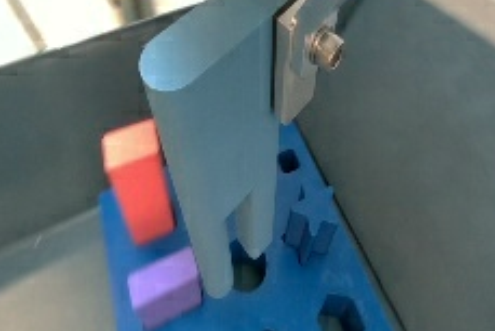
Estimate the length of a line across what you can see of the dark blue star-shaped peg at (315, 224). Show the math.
Actual span ≈ 4.2 cm
Edge pixels: (288, 219), (335, 229)
Apparent span = √((335 - 288)² + (229 - 219)²) = 48 px
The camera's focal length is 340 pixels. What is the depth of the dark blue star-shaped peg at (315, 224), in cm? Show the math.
Distance from the camera = focal length × actual span / apparent span = 340 × 4.2 / 48 = 29.8 cm
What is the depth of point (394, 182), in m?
0.38
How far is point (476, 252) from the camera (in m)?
0.32
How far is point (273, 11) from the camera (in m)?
0.12
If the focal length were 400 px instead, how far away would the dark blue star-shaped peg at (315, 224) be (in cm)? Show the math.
Distance from the camera = focal length × actual span / apparent span = 400 × 4.2 / 48 = 35.0 cm
